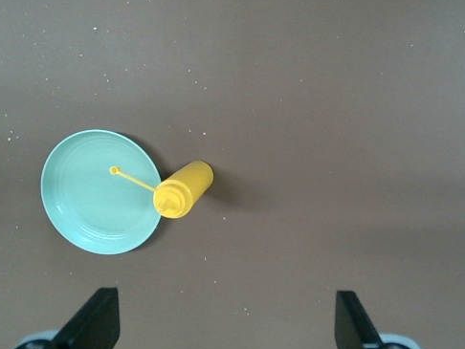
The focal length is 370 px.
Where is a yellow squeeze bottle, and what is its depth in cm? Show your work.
Position in the image: (179, 191)
Endpoints: (170, 176), (195, 201)
Apparent span = √((195 - 170)² + (201 - 176)²) = 35 px
Actual span ≈ 4.3 cm
Distance = focal length · actual span / apparent span = 370 · 4.3 / 35 = 45.5 cm
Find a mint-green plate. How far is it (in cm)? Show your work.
Position in the image: (100, 210)
Endpoints: (100, 130), (100, 252)
Apparent span = 252 - 130 = 122 px
Actual span ≈ 19.6 cm
Distance = focal length · actual span / apparent span = 370 · 19.6 / 122 = 59.4 cm
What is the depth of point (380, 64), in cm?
52.3
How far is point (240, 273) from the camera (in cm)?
59.7
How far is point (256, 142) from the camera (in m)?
0.558
